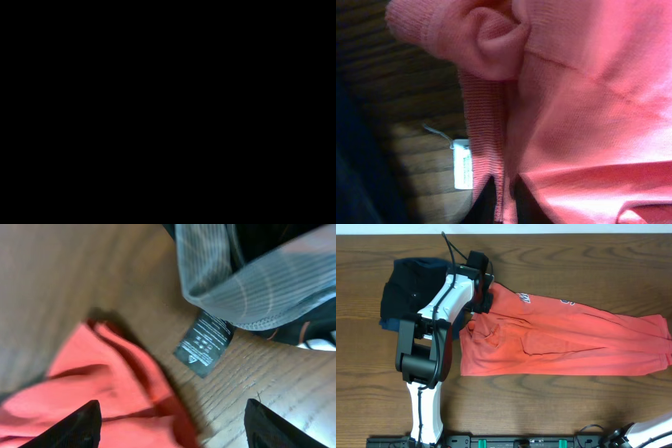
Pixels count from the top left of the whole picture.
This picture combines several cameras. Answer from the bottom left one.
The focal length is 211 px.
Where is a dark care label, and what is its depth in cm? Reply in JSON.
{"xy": [204, 343], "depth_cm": 14.8}
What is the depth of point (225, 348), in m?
0.143
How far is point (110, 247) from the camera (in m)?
0.168
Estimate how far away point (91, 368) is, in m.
0.184
